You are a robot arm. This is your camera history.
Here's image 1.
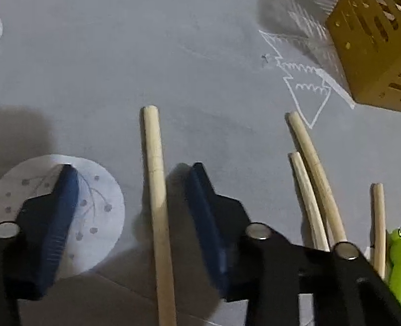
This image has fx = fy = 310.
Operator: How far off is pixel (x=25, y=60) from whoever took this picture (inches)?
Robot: 5 in
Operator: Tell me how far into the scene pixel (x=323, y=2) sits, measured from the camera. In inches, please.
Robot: 8 in
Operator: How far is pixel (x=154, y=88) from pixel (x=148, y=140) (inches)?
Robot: 1 in
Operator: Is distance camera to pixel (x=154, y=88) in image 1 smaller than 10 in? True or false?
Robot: true
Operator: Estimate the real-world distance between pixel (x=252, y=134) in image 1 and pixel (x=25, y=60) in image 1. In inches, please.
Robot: 5 in
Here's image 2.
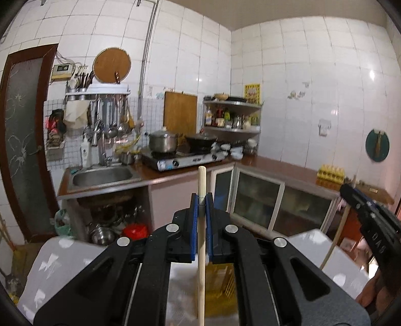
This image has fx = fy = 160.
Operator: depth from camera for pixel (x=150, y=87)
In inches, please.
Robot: 54 in
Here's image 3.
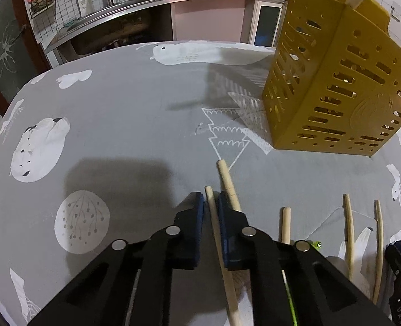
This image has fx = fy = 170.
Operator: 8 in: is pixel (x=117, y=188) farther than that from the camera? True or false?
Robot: false
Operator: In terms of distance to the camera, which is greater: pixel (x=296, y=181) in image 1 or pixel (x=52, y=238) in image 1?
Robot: pixel (x=296, y=181) in image 1
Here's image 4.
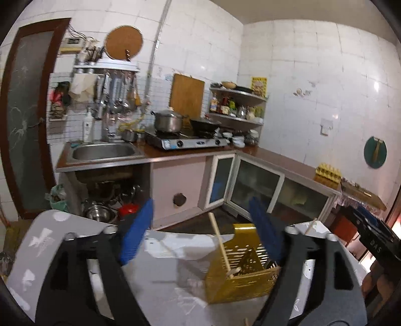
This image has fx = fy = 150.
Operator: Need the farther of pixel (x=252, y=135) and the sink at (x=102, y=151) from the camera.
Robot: pixel (x=252, y=135)
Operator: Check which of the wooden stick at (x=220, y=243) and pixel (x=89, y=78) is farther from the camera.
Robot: pixel (x=89, y=78)
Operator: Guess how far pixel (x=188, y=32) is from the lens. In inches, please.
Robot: 52 in
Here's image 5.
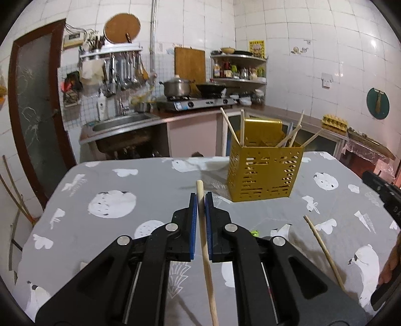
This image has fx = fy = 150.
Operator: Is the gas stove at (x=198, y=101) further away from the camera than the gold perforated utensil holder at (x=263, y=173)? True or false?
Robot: true
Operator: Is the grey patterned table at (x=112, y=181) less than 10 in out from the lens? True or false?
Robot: false
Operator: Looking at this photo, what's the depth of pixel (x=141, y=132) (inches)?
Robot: 41 in
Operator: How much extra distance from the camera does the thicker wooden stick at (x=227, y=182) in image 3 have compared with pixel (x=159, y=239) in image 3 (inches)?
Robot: 2 in
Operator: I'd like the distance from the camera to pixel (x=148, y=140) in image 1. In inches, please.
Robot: 5 in
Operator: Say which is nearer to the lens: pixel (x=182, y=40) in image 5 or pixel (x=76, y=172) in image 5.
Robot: pixel (x=76, y=172) in image 5
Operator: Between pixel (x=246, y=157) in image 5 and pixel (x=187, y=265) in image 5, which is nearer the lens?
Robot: pixel (x=187, y=265) in image 5
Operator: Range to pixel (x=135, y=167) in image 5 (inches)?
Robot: 17 in
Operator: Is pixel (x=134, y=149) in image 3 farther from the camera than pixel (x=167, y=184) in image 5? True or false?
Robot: false
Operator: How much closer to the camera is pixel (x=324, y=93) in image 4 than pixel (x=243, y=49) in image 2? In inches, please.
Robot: 24 in
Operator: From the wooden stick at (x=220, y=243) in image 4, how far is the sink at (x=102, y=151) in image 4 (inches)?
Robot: 40 in
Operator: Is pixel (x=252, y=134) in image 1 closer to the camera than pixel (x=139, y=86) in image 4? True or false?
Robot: true
